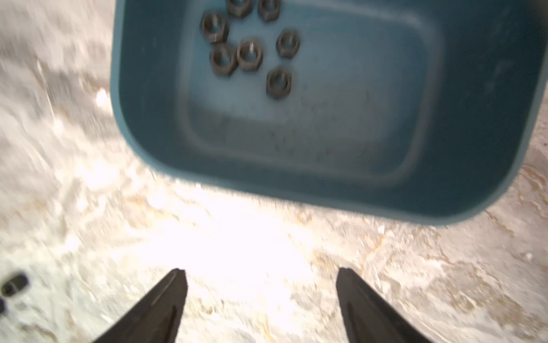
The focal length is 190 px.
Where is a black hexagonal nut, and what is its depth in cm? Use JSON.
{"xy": [267, 11], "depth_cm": 16.6}
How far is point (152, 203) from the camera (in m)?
0.187
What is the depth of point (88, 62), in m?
0.178
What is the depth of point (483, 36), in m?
0.139
